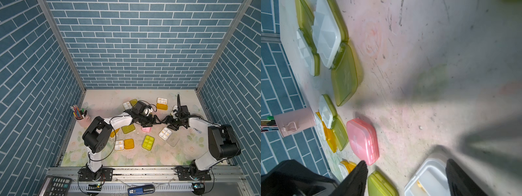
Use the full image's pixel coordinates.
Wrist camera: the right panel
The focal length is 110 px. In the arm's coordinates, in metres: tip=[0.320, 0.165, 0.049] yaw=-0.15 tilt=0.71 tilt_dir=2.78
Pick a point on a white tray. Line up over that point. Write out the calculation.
White tray: at (428, 176)
Going straight down, the gripper lands at: (427, 140)
Offset right in the image ≈ 0.011 m
Offset up in the image ≈ -0.033 m
Image right, in the arm's axes = (cos(yaw), sin(yaw)) = (cos(-0.15), sin(-0.15)) = (0.989, -0.149)
Image up, in the arm's axes = (-sin(yaw), cos(yaw)) = (0.149, 0.989)
Move = offset right × image right + offset up × image up = 0.011 × (0.989, -0.149) + (-0.033) × (0.149, 0.989) = (0.006, -0.034) m
Goal = tip + move = (0.320, 0.165) + (0.006, -0.034) = (0.326, 0.131) m
Distance to move = √(0.006² + (-0.034)²) = 0.035 m
Lined up already (within 0.02 m)? 0.035 ≥ 0.02, so no
